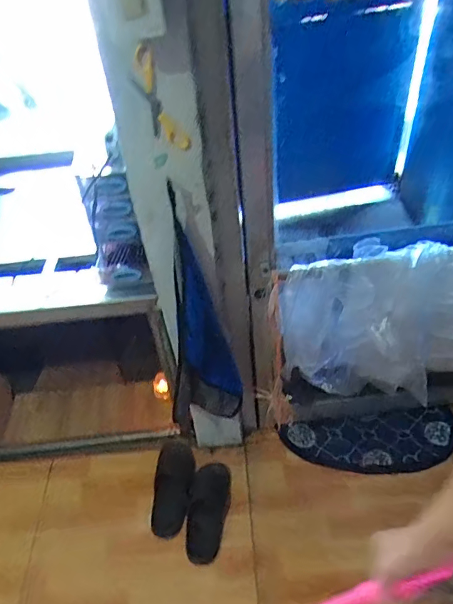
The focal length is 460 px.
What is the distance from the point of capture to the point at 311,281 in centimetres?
100.8

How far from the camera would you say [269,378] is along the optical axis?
4.311ft

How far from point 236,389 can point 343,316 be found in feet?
1.078

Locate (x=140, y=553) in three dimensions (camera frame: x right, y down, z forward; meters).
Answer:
(-0.236, 0.691, 1.274)

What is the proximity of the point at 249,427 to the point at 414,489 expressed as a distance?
1.727 feet

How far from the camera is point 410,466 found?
1.484m

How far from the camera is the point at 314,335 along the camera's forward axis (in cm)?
110.9

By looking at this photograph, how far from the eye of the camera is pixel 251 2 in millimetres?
670

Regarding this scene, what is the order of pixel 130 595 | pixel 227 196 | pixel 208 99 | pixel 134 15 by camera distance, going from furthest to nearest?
1. pixel 130 595
2. pixel 227 196
3. pixel 208 99
4. pixel 134 15

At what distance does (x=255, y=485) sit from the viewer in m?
1.446

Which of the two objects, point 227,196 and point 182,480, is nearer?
point 227,196

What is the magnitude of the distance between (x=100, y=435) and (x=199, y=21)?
138.0 cm

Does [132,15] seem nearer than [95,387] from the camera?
Yes

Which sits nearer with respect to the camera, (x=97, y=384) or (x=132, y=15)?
(x=132, y=15)

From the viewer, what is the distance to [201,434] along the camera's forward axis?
1489 millimetres

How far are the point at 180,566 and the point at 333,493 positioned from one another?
49.7 centimetres

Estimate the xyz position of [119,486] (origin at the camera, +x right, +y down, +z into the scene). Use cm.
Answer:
(-33.9, 58.7, 147.4)

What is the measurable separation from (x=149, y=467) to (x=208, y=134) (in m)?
1.125

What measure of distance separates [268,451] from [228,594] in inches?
16.63

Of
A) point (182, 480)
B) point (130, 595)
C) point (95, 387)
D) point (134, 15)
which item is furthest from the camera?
point (95, 387)

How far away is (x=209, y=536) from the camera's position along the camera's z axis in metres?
1.327

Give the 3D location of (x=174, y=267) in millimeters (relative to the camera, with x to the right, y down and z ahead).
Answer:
(-100, -67, 901)

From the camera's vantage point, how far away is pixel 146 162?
761mm
